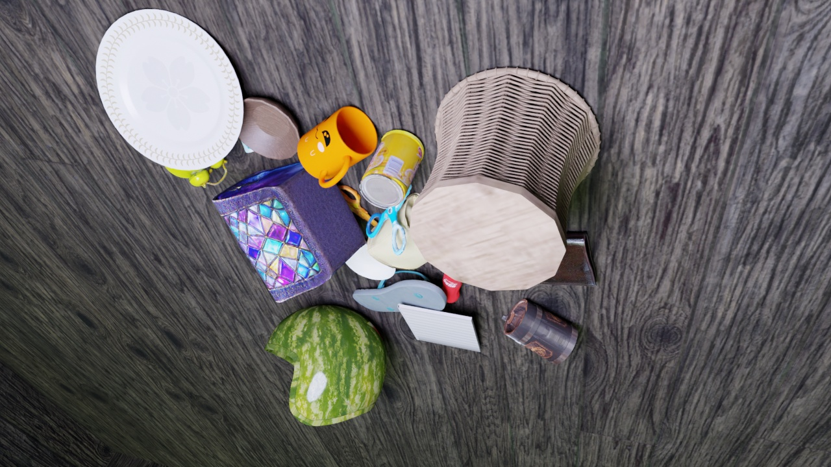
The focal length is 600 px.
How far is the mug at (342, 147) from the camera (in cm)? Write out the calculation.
Endpoints: (306, 171), (369, 117)
Physical span ≈ 12.1 cm
Span in pixels = √((369 - 306)² + (171 - 117)²) = 83 px
Distance from the camera = focal length × physical span / span in pixels = 600 × 12.1 / 83 = 87.5 cm
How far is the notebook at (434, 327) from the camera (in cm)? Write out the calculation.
Endpoints: (398, 305), (480, 351)
Physical span ≈ 18.8 cm
Span in pixels = √((480 - 398)² + (351 - 305)²) = 94 px
Distance from the camera = focal length × physical span / span in pixels = 600 × 18.8 / 94 = 120.0 cm
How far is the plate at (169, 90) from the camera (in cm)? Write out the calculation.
Endpoints: (168, 11), (168, 167)
Physical span ≈ 23.8 cm
Span in pixels = 167 - 11 = 156 px
Distance from the camera = focal length × physical span / span in pixels = 600 × 23.8 / 156 = 91.5 cm
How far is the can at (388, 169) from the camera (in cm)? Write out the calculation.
Endpoints: (410, 132), (374, 206)
Physical span ≈ 11.9 cm
Span in pixels = √((410 - 374)² + (206 - 132)²) = 82 px
Distance from the camera = focal length × physical span / span in pixels = 600 × 11.9 / 82 = 87.1 cm
